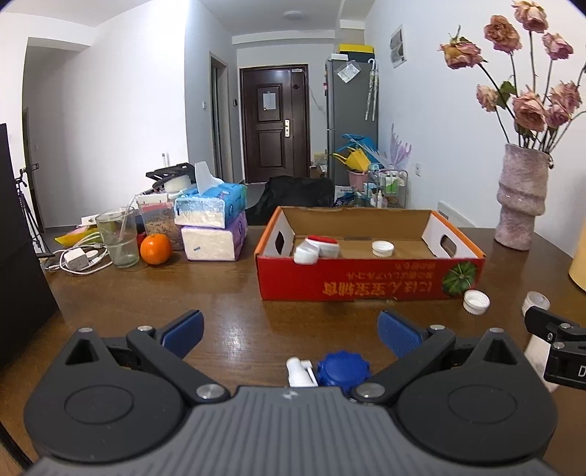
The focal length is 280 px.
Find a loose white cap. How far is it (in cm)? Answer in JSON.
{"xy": [476, 302], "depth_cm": 31.7}
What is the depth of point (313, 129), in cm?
438.9
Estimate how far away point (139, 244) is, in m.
0.546
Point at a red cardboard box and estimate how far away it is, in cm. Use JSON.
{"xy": [366, 284], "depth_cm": 35.4}
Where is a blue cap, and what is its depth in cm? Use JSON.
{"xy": [342, 368], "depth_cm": 24.2}
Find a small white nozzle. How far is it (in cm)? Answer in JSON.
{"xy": [299, 372], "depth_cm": 23.5}
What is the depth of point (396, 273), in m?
0.342
